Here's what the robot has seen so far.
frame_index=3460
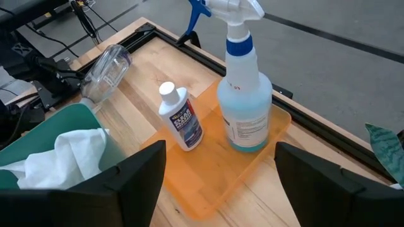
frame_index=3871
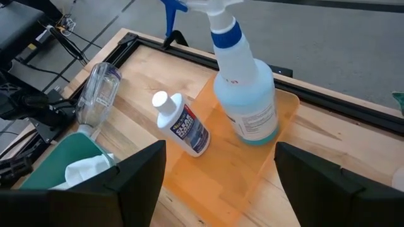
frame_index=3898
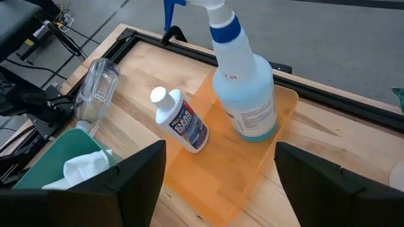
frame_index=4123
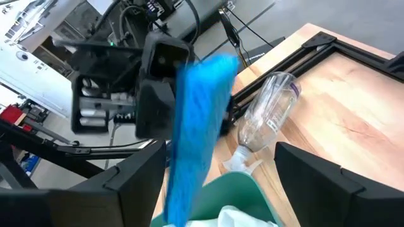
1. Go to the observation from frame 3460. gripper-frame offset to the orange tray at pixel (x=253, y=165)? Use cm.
Estimate: 8.7 cm right, 17.1 cm down and 23.4 cm forward.
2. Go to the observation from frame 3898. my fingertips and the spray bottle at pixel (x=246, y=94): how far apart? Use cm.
The fingertips are 17.8 cm from the spray bottle at pixel (x=246, y=94).
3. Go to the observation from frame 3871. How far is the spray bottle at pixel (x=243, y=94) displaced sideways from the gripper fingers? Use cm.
Just about 4.5 cm right.
